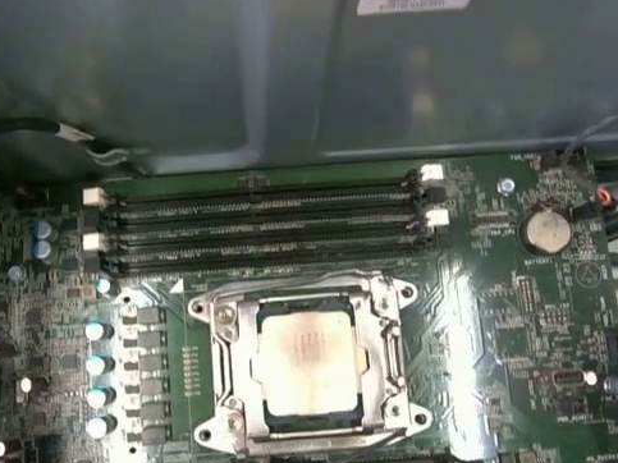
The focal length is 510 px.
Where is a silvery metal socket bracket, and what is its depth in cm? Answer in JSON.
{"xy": [367, 302], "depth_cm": 22.4}
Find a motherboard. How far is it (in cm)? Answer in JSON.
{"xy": [399, 321], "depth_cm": 22.5}
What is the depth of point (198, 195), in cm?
23.5
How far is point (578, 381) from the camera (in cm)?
21.4
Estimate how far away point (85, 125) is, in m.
0.20
